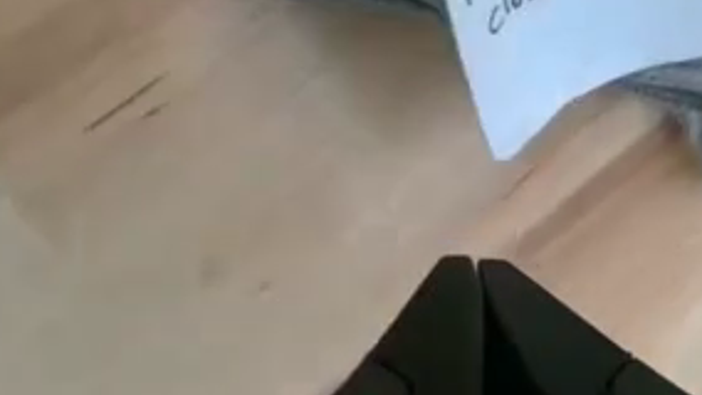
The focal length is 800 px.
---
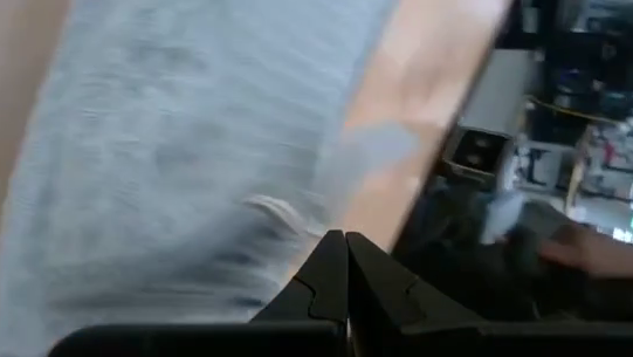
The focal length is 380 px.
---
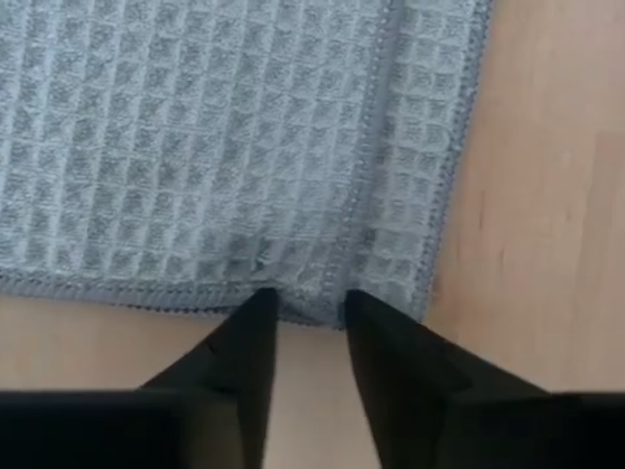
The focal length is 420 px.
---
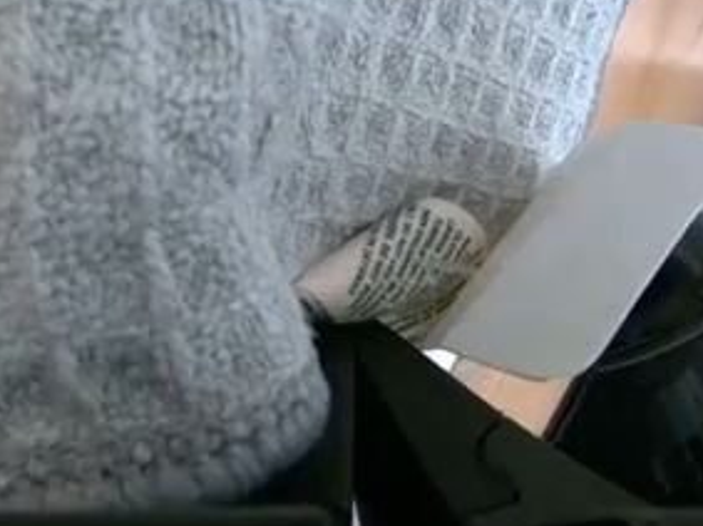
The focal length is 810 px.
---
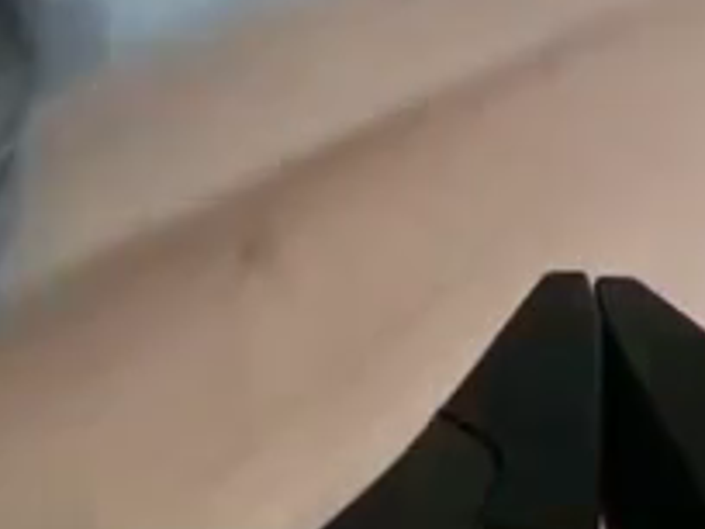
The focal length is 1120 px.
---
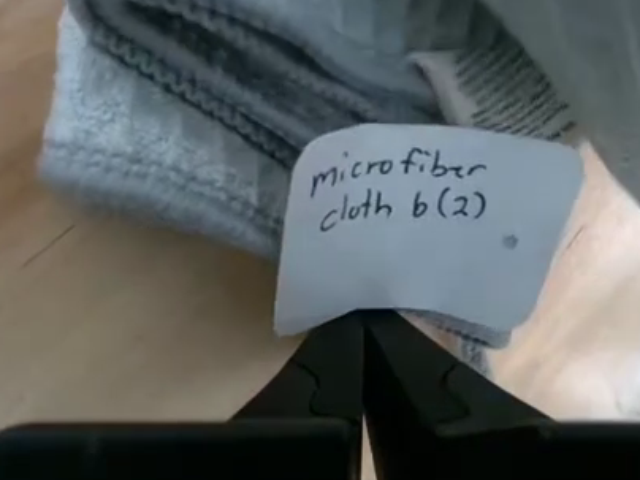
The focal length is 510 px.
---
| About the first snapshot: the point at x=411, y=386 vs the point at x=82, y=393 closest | the point at x=411, y=386 |
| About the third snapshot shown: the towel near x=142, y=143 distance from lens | 10 cm |
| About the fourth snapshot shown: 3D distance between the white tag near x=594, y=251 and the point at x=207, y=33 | 7 cm |
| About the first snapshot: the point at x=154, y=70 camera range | 11 cm |
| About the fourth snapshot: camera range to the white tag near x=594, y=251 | 11 cm |
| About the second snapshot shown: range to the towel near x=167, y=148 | 12 cm |
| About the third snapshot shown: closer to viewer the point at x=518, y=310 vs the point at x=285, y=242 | the point at x=285, y=242 |
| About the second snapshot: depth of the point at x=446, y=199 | 34 cm |
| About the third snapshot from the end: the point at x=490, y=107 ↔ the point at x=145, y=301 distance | 6 cm |
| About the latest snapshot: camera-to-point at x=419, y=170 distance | 9 cm |
